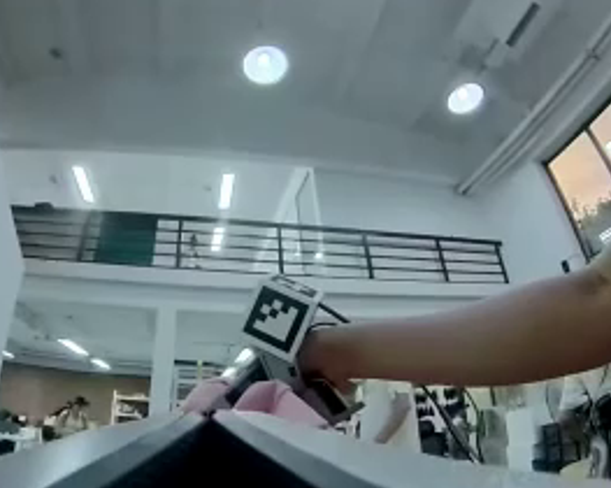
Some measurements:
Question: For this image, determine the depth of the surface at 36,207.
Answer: Close to 387.3cm.

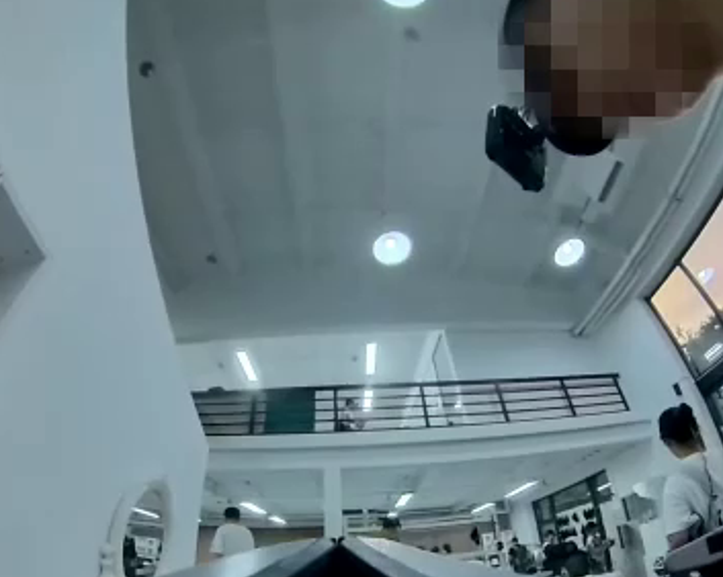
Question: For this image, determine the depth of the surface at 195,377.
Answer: Close to 635.9cm.

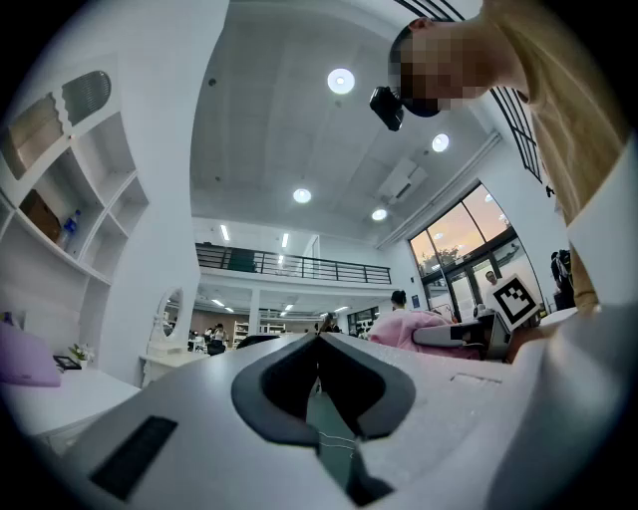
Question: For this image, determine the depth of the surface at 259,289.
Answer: Close to 421.4cm.

